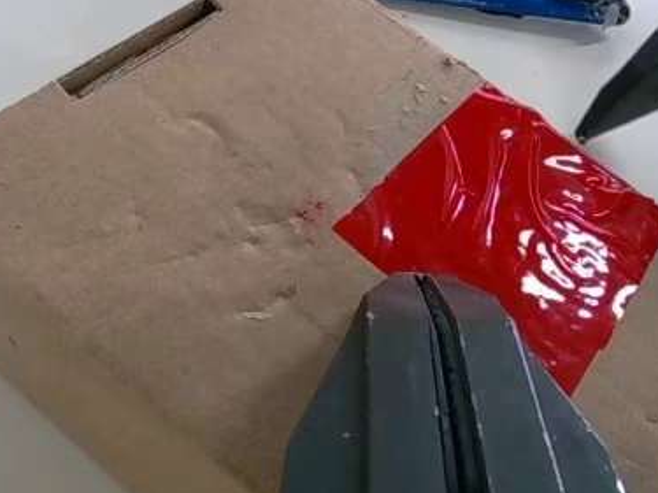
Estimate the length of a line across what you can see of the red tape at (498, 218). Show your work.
Real span ≈ 4.5 cm
Edges: (408, 156), (623, 304)
Span in pixels = √((623 - 408)² + (304 - 156)²) = 261 px
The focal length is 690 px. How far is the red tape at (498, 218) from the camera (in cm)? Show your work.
Depth = focal length · real span / span in pixels = 690 · 4.5 / 261 = 11.9 cm
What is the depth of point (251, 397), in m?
0.091
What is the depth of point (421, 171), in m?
0.119
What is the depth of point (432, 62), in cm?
13.4
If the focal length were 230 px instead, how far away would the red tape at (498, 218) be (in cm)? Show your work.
Depth = focal length · real span / span in pixels = 230 · 4.5 / 261 = 4.0 cm
